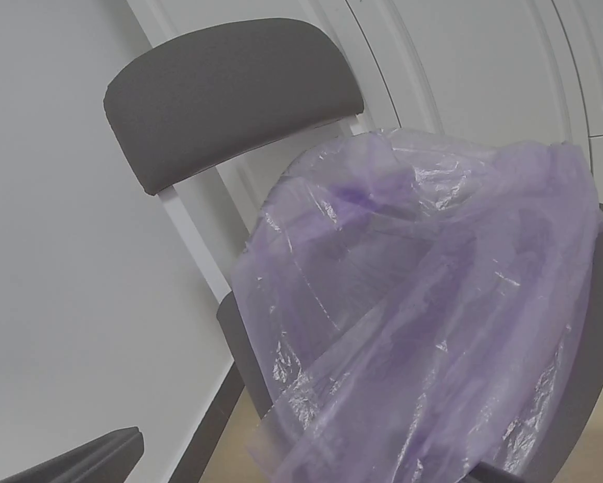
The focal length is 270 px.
- From this vantage point, how far off is the surface at 288,201?
- Approx. 207 mm
- From this vantage point, how far off is the surface at 137,353?
- Approx. 486 mm
- From this vantage point, how far off is the surface at 151,240?
- Approx. 634 mm
- From this vantage point, how far off is the surface at 120,94?
- Approx. 296 mm
- From this vantage point, how far off is the surface at 345,89?
- Approx. 443 mm
- From this vantage point, how far off is the surface at 62,309?
- Approx. 372 mm
